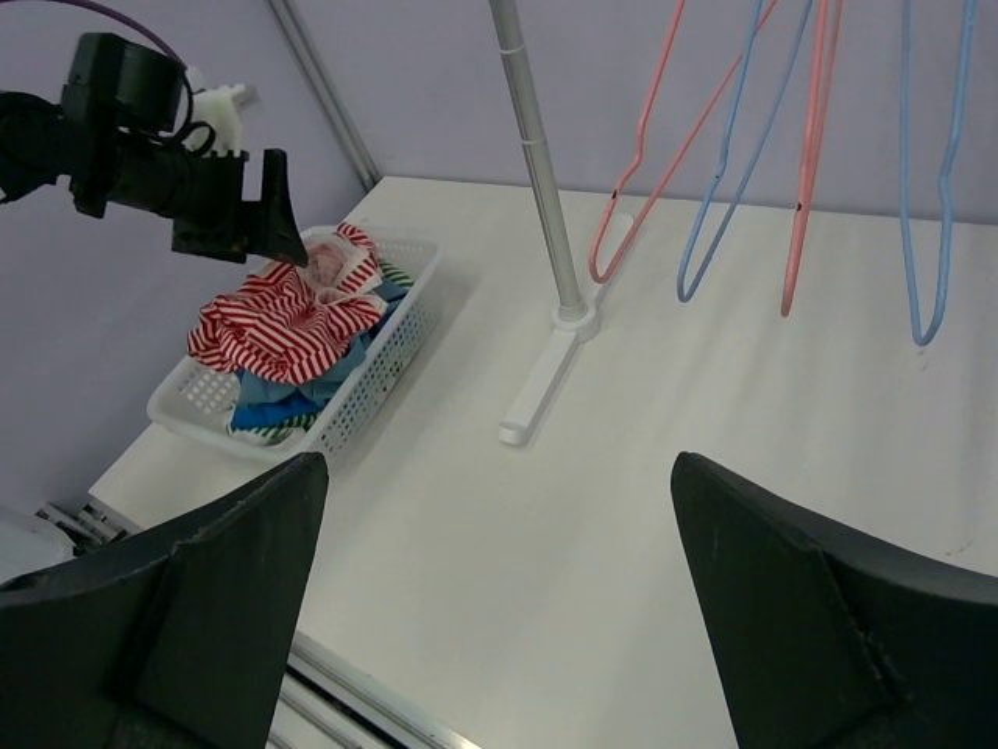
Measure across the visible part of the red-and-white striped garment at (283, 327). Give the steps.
Real size ≈ 15.8 cm
Edge pixels: (211, 302), (345, 350)
Size in pixels = √((345 − 211)² + (350 − 302)²) = 142 px
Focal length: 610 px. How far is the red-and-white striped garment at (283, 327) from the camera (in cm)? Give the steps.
Distance from the camera = focal length × real size ÷ size in pixels = 610 × 15.8 ÷ 142 = 67.9 cm
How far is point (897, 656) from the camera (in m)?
0.064
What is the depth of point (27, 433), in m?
0.775
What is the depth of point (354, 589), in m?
0.605
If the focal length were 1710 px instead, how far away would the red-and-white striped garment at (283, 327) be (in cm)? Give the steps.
Distance from the camera = focal length × real size ÷ size in pixels = 1710 × 15.8 ÷ 142 = 190.3 cm
